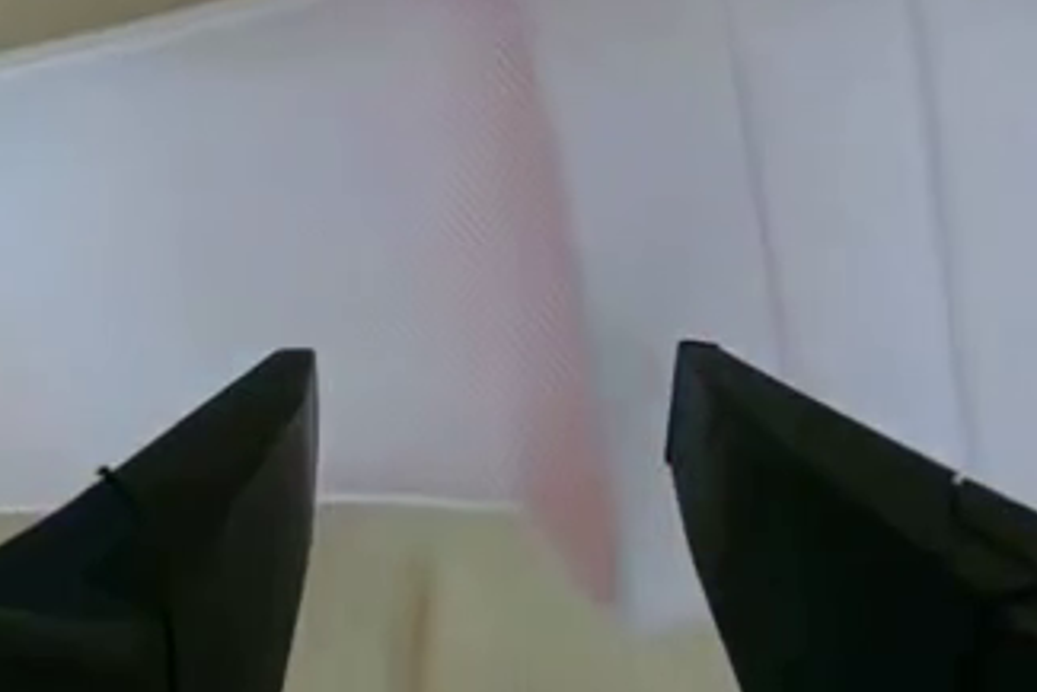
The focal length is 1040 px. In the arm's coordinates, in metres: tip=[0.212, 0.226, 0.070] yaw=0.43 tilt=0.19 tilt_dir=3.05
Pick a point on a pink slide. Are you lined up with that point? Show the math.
Pink slide: at (930, 125)
Where the gripper would land: (515, 248)
Error right in the image ~ 0.051 m
Error up in the image ~ 0.024 m
Image right, in the arm's axes = (cos(yaw), sin(yaw)) = (cos(0.43), sin(0.43)) = (0.909, 0.417)
Image up, in the arm's axes = (-sin(yaw), cos(yaw)) = (-0.417, 0.909)
Move = error right * image right + error up * image up = 0.051 * (0.909, 0.417) + 0.024 * (-0.417, 0.909) = (0.036, 0.043) m
Target = tip + move = (0.212, 0.226) + (0.036, 0.043) = (0.248, 0.269) m
Distance to move = sqrt(0.036**2 + 0.043**2) = 0.056 m
Lined up (within 0.02 m)? 0.056 >= 0.02, so no
